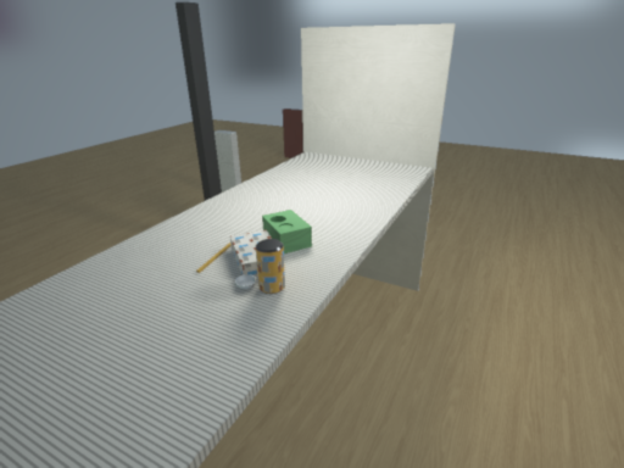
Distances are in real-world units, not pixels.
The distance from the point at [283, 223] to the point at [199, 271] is 27.6cm.
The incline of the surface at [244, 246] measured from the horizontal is 0 degrees.
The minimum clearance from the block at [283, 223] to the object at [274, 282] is 12.9cm.
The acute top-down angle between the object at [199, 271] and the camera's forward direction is 21 degrees.
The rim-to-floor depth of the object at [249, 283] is 1.1cm.
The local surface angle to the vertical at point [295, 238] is 1 degree.
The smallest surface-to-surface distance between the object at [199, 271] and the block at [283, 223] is 9.5cm.
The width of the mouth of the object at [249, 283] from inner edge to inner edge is 4.9cm.
